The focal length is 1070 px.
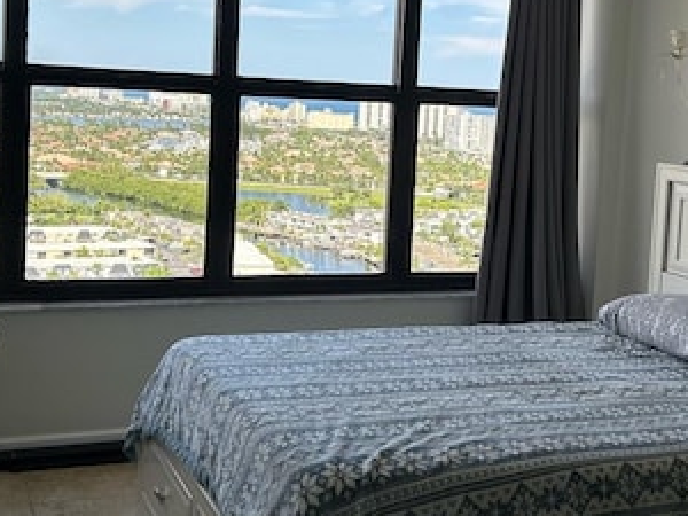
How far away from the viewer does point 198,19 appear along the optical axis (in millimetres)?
4310

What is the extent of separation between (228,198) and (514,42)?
1.41 metres

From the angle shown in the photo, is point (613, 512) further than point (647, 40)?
No

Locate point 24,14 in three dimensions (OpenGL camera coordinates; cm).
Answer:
(-123, 93, -404)

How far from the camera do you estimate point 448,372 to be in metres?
3.23

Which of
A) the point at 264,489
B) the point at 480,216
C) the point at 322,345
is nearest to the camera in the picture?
the point at 264,489

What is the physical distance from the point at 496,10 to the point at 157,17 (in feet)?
5.10

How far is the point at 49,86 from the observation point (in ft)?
13.6

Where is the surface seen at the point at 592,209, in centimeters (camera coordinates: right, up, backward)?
(114, 22, -486)

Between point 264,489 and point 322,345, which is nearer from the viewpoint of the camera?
point 264,489

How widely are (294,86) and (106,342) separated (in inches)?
51.7

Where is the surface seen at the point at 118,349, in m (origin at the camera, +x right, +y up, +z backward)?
(-0.91, -0.36, -4.31)

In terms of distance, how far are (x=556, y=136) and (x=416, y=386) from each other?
6.53 ft

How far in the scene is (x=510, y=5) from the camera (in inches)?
180

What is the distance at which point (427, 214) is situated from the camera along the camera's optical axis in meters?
4.83

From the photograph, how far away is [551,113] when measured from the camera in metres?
4.66

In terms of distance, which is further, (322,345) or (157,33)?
(157,33)

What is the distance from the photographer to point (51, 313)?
4186mm

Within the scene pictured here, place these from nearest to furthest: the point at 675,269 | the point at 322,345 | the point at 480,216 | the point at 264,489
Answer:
the point at 264,489, the point at 322,345, the point at 675,269, the point at 480,216

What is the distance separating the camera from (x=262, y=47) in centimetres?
443

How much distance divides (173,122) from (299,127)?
1.81 feet

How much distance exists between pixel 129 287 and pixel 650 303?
6.66 ft

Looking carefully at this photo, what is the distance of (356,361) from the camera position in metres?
3.29
